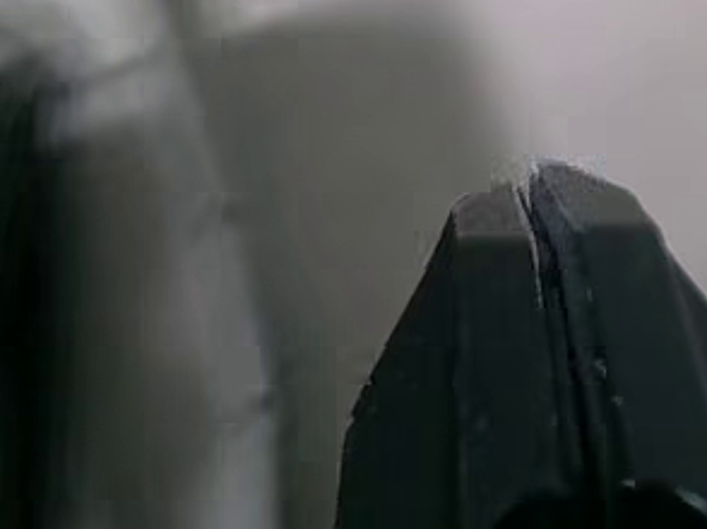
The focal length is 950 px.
| point 525,277 distance from lens | 7 cm |
| point 496,443 depth | 6 cm |
| point 595,474 observed depth | 6 cm |
